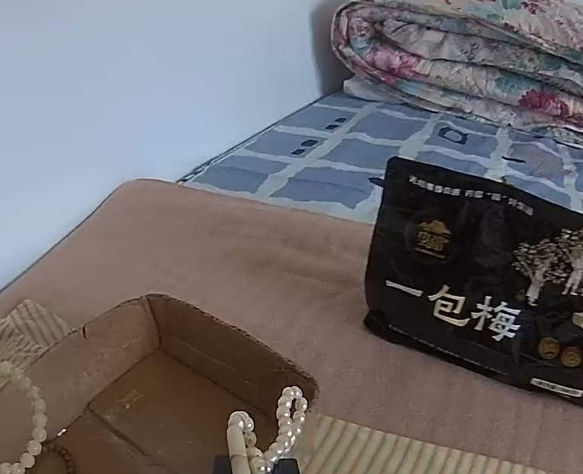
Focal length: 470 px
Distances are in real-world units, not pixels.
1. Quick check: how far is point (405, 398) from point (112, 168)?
48.2 cm
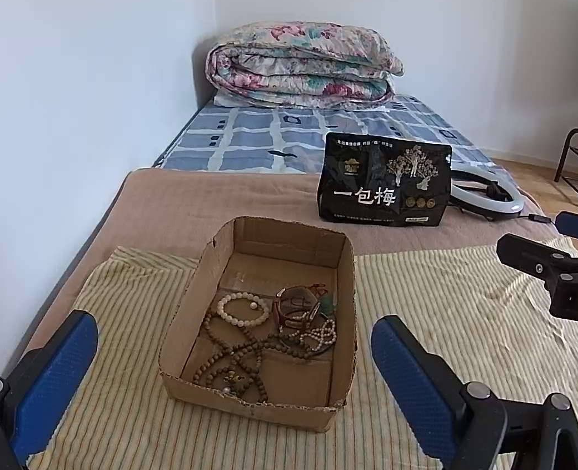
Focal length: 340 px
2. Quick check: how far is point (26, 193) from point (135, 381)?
27.3 cm
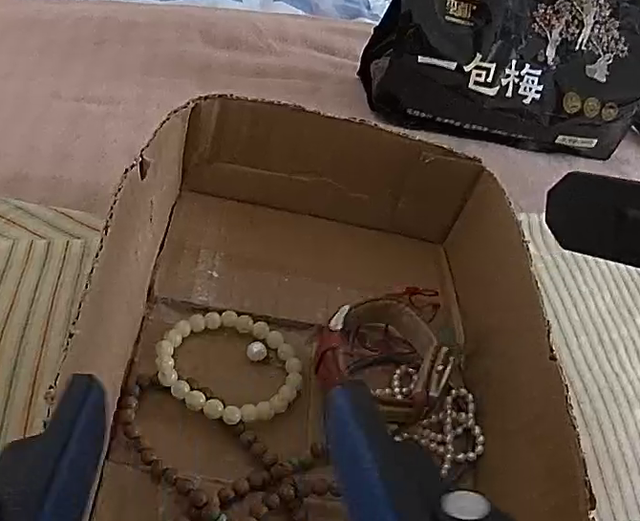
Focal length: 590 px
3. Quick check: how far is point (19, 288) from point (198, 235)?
9.1 cm
